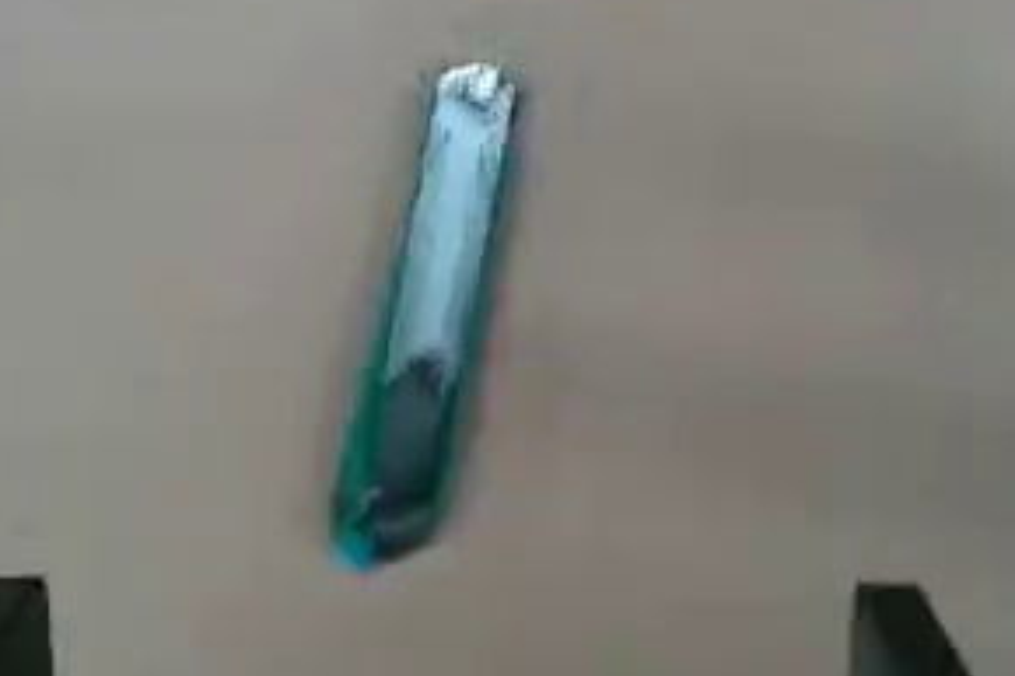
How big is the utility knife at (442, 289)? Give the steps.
Physical span ≈ 17.3 cm
Endpoints: (373, 570), (498, 66)
Apparent span = √((498 − 373)² + (570 − 66)²) = 519 px
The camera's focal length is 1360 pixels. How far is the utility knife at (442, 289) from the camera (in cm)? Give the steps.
Distance = focal length × physical span ÷ apparent span = 1360 × 17.3 ÷ 519 = 45.3 cm
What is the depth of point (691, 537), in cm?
45.2
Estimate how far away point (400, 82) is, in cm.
43.3
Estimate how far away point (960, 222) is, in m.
0.436
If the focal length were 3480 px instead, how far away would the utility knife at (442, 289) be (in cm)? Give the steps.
Distance = focal length × physical span ÷ apparent span = 3480 × 17.3 ÷ 519 = 116.0 cm
